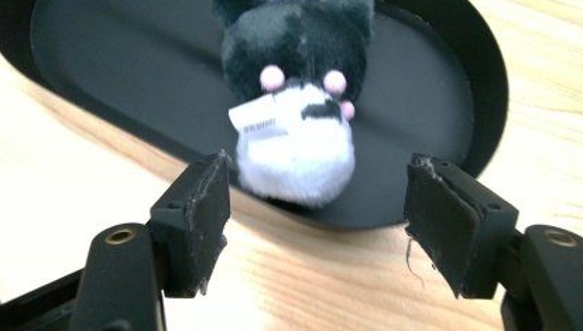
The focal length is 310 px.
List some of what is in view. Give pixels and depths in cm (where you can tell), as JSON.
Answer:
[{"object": "black oval tray", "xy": [487, 79], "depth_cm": 16.4}, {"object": "black-and-white plush toy", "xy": [294, 101]}]

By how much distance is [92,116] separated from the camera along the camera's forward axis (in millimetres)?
185

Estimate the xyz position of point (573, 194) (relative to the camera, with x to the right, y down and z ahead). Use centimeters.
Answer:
(15.4, 1.6, 16.5)

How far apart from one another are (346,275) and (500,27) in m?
0.183

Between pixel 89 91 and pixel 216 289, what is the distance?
14.1 centimetres

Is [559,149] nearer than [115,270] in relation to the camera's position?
No

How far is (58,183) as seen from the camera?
0.571 feet

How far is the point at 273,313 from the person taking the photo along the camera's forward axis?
153 millimetres

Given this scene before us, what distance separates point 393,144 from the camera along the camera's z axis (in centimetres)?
17.2

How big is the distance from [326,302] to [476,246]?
101 mm

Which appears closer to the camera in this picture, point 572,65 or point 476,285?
point 476,285

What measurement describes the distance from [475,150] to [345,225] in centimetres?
7.9

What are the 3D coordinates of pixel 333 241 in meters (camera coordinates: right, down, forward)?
(0.022, 0.040, 0.162)

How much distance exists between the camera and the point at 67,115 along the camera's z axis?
0.608 ft

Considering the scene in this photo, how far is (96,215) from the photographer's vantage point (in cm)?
16.9

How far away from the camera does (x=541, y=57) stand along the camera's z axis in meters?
0.188

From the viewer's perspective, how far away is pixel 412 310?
0.152 m

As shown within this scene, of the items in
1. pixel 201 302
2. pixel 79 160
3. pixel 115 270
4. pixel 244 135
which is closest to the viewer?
pixel 115 270
